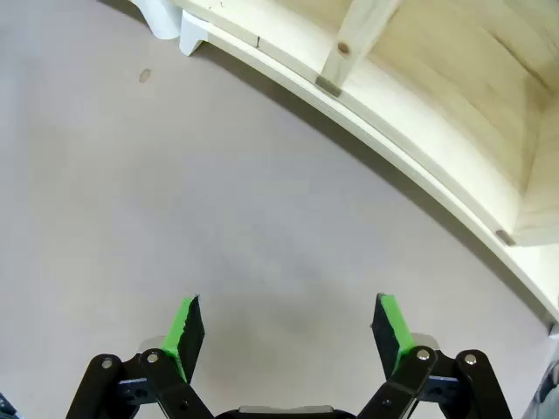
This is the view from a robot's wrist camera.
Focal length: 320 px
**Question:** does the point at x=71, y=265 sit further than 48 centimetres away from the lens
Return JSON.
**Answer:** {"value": false}

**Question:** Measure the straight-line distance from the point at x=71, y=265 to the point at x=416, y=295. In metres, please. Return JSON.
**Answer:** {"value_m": 0.310}

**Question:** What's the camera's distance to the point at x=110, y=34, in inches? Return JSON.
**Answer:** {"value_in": 10.7}

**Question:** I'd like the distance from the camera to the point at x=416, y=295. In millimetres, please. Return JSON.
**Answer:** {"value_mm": 268}

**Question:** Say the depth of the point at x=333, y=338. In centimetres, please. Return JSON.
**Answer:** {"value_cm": 25.3}

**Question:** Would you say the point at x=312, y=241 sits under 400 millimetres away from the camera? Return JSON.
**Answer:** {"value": true}

